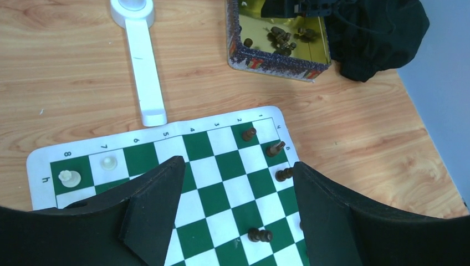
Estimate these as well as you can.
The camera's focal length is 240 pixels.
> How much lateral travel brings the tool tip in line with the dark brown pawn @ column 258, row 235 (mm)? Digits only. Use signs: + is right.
+24
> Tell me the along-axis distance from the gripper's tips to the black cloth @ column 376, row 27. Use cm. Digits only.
33.4
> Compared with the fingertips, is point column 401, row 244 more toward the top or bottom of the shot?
bottom
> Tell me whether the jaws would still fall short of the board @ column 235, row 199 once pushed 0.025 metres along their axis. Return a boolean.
true
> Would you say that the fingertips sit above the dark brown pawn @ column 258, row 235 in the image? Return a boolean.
true
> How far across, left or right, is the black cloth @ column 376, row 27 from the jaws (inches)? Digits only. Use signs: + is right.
+9.2
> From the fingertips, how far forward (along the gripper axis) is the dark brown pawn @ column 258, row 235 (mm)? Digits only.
12
